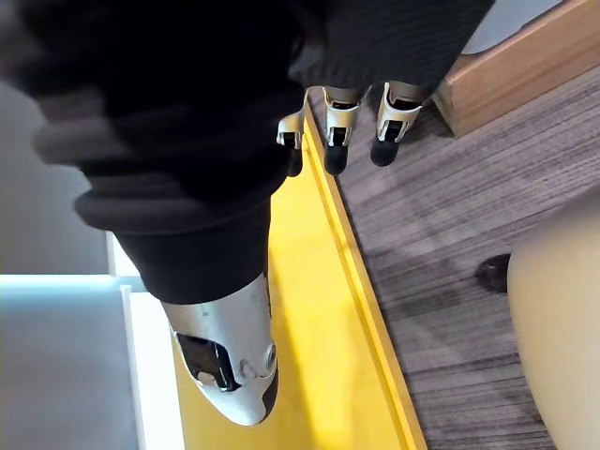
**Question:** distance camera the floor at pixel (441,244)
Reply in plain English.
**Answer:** It's 545 millimetres away.

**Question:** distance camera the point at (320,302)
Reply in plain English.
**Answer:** It's 441 millimetres away.

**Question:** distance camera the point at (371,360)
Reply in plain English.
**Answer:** It's 399 millimetres away.

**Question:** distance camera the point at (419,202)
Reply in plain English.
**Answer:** It's 575 millimetres away.

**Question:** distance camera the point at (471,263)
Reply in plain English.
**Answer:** It's 515 millimetres away.

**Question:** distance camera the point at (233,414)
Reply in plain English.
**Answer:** It's 82 millimetres away.

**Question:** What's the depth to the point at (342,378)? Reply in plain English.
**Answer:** It's about 409 millimetres away.

